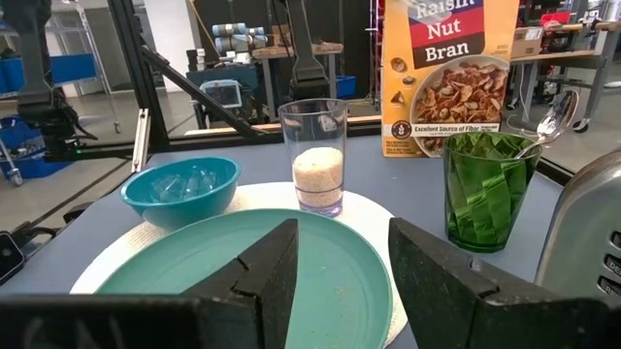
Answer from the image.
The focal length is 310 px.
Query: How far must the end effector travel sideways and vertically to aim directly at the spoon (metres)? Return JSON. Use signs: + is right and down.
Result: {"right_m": 0.215, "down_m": -0.002}
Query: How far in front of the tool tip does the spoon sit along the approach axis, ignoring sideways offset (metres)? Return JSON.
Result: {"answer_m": 0.190}
